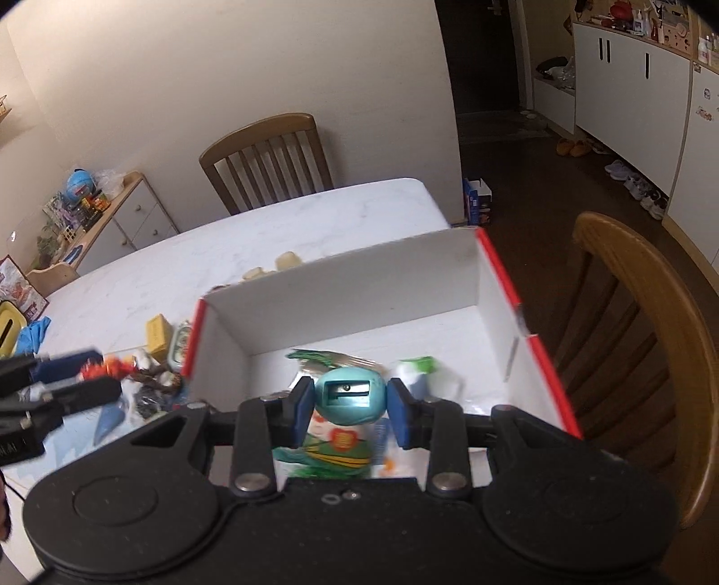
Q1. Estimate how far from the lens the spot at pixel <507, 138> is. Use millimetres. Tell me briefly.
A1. 2110 mm, roughly.

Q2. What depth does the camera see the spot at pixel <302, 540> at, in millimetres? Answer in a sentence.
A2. That's 43 mm.

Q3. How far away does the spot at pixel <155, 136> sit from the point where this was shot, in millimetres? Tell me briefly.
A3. 1047 mm or so.

